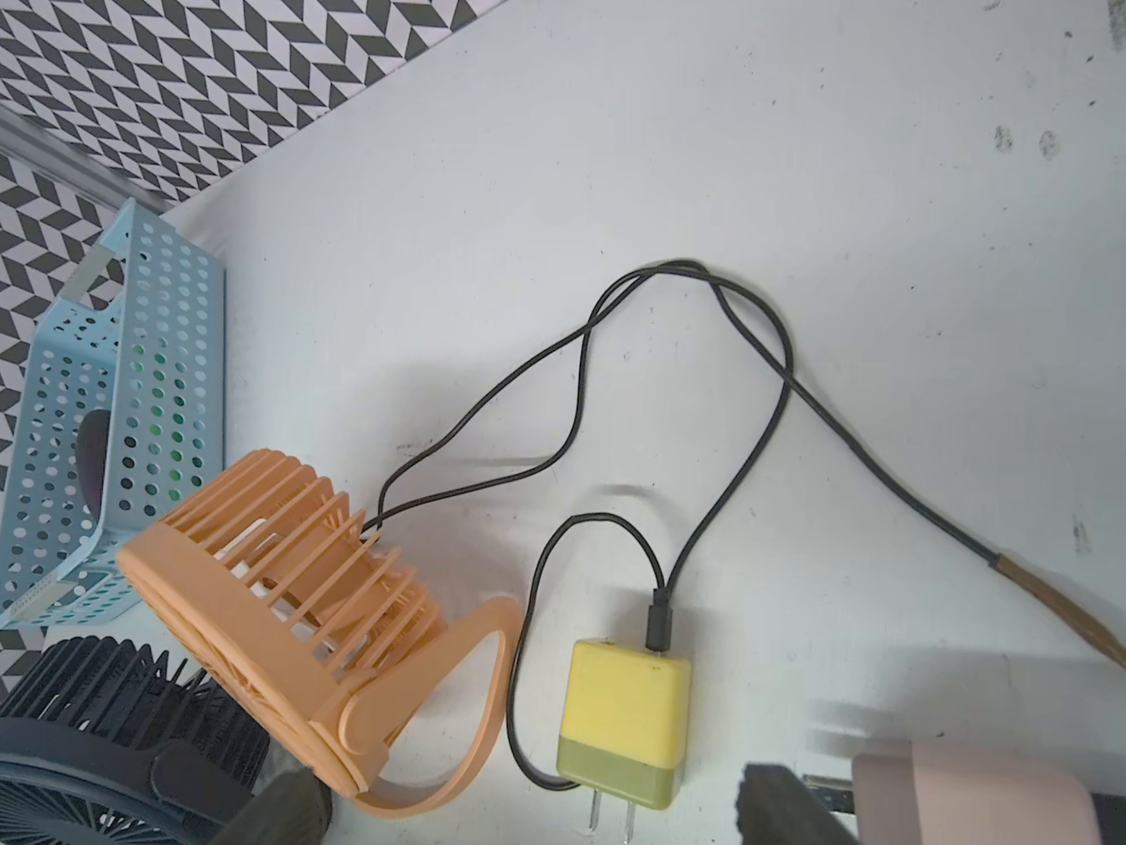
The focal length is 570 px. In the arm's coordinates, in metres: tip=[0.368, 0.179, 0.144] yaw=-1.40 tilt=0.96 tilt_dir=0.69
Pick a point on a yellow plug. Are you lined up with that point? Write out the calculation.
Yellow plug: pixel (621, 712)
Spot straight below the gripper: (723, 727)
Offset right in the image ≈ -0.023 m
Offset up in the image ≈ 0.005 m
Image right, in the arm's axes = (cos(yaw), sin(yaw)) = (cos(-1.40), sin(-1.40)) = (0.170, -0.985)
Image up, in the arm's axes = (-sin(yaw), cos(yaw)) = (0.985, 0.170)
Move = offset right × image right + offset up × image up = -0.023 × (0.170, -0.985) + 0.005 × (0.985, 0.170) = (0.001, 0.024) m
Target = tip + move = (0.368, 0.179) + (0.001, 0.024) = (0.369, 0.203) m
Length of the move = √(0.001² + 0.024²) = 0.024 m
Lined up (within 0.02 m)? 0.024 ≥ 0.02, so no
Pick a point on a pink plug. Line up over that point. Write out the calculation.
Pink plug: pixel (981, 822)
Spot straight below the gripper: (723, 727)
Offset right in the image ≈ 0.065 m
Offset up in the image ≈ -0.014 m
Image right, in the arm's axes = (cos(yaw), sin(yaw)) = (cos(-1.40), sin(-1.40)) = (0.170, -0.985)
Image up, in the arm's axes = (-sin(yaw), cos(yaw)) = (0.985, 0.170)
Move = offset right × image right + offset up × image up = 0.065 × (0.170, -0.985) + (-0.014) × (0.985, 0.170) = (-0.003, -0.066) m
Target = tip + move = (0.368, 0.179) + (-0.003, -0.066) = (0.365, 0.113) m
Length of the move = √((-0.003)² + (-0.066)²) = 0.066 m
Lined up before moving (within 0.02 m)? 0.066 ≥ 0.02, so no
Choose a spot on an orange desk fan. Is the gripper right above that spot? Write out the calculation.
Orange desk fan: pixel (286, 628)
Spot straight below the gripper: (723, 727)
Offset right in the image ≈ -0.104 m
Offset up in the image ≈ 0.027 m
Image right, in the arm's axes = (cos(yaw), sin(yaw)) = (cos(-1.40), sin(-1.40)) = (0.170, -0.985)
Image up, in the arm's axes = (-sin(yaw), cos(yaw)) = (0.985, 0.170)
Move = offset right × image right + offset up × image up = -0.104 × (0.170, -0.985) + 0.027 × (0.985, 0.170) = (0.009, 0.107) m
Target = tip + move = (0.368, 0.179) + (0.009, 0.107) = (0.377, 0.286) m
Length of the move = √(0.009² + 0.107²) = 0.107 m
Lined up (within 0.02 m)? 0.107 ≥ 0.02, so no
